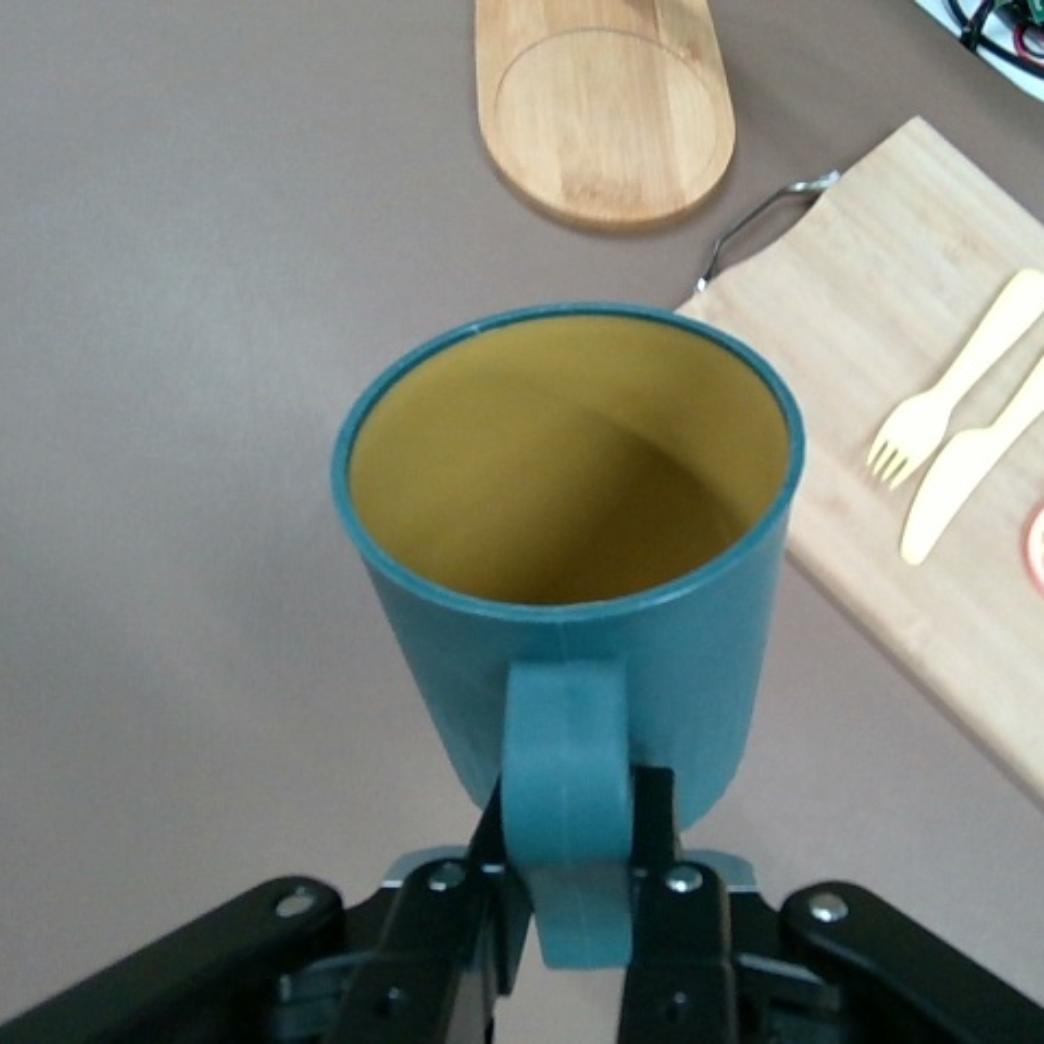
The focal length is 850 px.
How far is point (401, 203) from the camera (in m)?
0.43
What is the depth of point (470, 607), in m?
0.12
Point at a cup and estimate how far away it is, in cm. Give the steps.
Pixel: (566, 479)
Opposite edges: (502, 315), (719, 794)
Size in the image = √((719 − 502)² + (794 − 315)²) = 526 px
Physical size ≈ 10.6 cm
Distance = focal length × physical size / size in the image = 850 × 10.6 / 526 = 17.1 cm
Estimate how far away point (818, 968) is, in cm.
10.3
